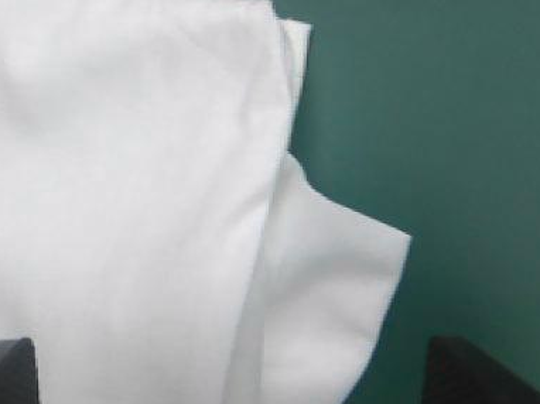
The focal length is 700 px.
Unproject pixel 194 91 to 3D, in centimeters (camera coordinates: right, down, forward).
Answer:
(-2.1, -3.1, 19.6)

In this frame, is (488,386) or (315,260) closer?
(488,386)

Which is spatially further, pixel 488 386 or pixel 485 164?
pixel 485 164

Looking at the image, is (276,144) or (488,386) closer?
(488,386)

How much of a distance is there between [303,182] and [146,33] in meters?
0.061

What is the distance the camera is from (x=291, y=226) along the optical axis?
188 mm

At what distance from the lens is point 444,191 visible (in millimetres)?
208

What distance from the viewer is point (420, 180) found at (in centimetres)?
20.9

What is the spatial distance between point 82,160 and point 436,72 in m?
0.107

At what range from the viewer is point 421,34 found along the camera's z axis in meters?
0.211

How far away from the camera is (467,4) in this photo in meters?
0.210

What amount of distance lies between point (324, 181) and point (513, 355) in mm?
72

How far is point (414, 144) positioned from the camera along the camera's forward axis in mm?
210

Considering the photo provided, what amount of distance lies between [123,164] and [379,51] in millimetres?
83

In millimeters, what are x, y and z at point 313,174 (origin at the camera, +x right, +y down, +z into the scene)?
(13, -8, 213)

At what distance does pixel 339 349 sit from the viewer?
0.195 metres

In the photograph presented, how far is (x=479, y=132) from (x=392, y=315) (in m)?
0.059

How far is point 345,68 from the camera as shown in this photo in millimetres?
214

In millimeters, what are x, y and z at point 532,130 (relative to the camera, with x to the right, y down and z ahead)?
(74, -20, 205)

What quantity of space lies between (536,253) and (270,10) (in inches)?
3.95

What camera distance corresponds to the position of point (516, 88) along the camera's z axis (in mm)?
206
